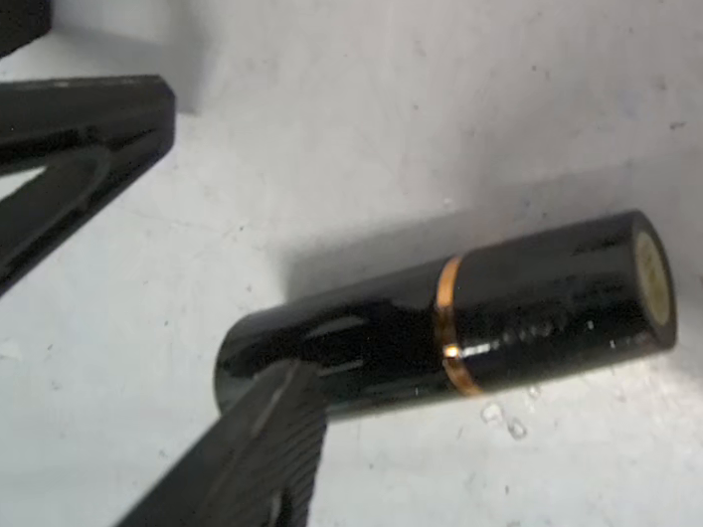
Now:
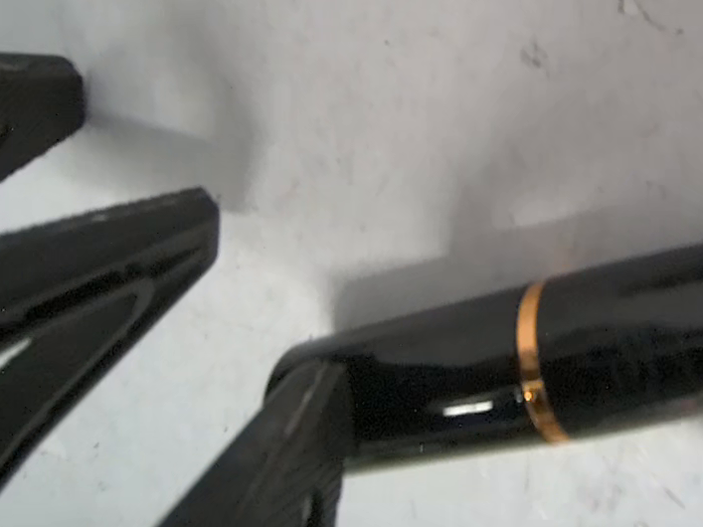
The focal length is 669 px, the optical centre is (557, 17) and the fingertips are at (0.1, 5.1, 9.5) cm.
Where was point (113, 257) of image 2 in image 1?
[74, 117]
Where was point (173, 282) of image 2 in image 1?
[128, 162]
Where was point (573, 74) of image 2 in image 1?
out of view
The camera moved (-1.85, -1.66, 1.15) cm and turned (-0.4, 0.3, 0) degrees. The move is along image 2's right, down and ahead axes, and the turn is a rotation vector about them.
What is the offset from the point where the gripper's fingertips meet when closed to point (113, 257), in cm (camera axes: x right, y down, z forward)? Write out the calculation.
Same point in image 1: (74, 117)
Lens distortion: small
Corrected for the turn = (74, 117) rotated by (0.4, -0.3, 0) degrees = (69, 113)
Shift in y = 113 - 257 = -144 px
Pixels from centre = 113 - 17 = 96 px
Depth = (focal length * move down - pixels from centre * move ahead) / shift = (669 * (-1.66) - 96 * 1.15) / (-144) = (-1110.54 - 110.4) / (-144) = -1220.94 / (-144) = 8.5 cm
Right of the camera ~ -5.6 cm
Down from the camera ~ 2.8 cm
Offset = (right, down, depth) - fingertips = (-5.6, 2.8, 8.5) - (0.1, 5.1, 9.5) = (-5.7, -2.3, -1.0) cm
Between the fingers? no
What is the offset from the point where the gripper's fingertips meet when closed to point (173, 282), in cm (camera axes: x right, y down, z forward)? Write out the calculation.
Same point in image 1: (128, 162)
Lens distortion: small
Corrected for the turn = (128, 162) rotated by (0.4, -0.3, 0) degrees = (124, 158)
Shift in y = 158 - 282 = -124 px
Pixels from centre = 158 - 17 = 141 px
Depth = (focal length * move down - pixels from centre * move ahead) / shift = (669 * (-1.66) - 141 * 1.15) / (-124) = (-1110.54 - 162.15) / (-124) = -1272.69 / (-124) = 10.3 cm
Right of the camera ~ -6.0 cm
Down from the camera ~ 3.8 cm
Offset = (right, down, depth) - fingertips = (-6.0, 3.8, 10.3) - (0.1, 5.1, 9.5) = (-6.1, -1.3, 0.8) cm
Between the fingers? no
